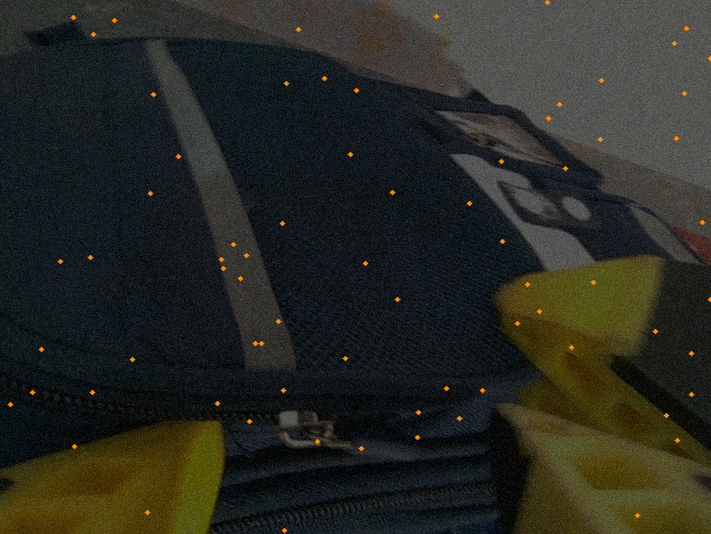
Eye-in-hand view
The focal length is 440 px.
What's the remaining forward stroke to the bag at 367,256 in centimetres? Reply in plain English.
About 3.5 cm along the axis.
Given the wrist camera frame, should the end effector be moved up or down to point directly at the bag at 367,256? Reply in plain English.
Move up in the image.
